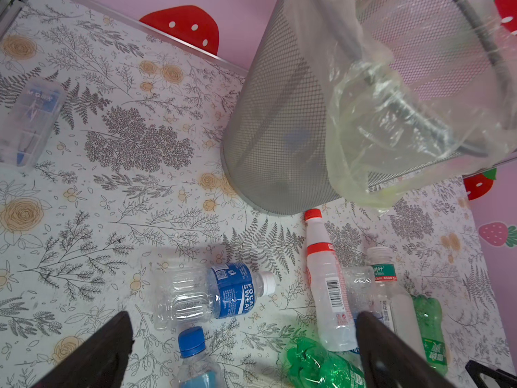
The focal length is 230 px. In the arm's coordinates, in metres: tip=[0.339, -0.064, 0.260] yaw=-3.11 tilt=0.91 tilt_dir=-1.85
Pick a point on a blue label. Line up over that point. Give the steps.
Blue label: at (233, 274)
Spot straight below the gripper: (175, 303)
Offset right in the picture ≈ 0.064 m
Offset up in the picture ≈ 0.033 m
Picture right, in the arm's axes = (cos(yaw), sin(yaw)) = (cos(-3.11), sin(-3.11)) = (-1.000, -0.032)
Picture up, in the arm's axes = (-sin(yaw), cos(yaw)) = (0.032, -1.000)
Move = offset right × picture right + offset up × picture up = 0.064 × (-1.000, -0.032) + 0.033 × (0.032, -1.000) = (-0.063, -0.035) m
New position = tip + move = (0.339, -0.064) + (-0.063, -0.035) = (0.276, -0.099) m
Distance to move = √((-0.063)² + (-0.035)²) = 0.072 m
Lined up already (within 0.02 m)? 0.072 ≥ 0.02, so no
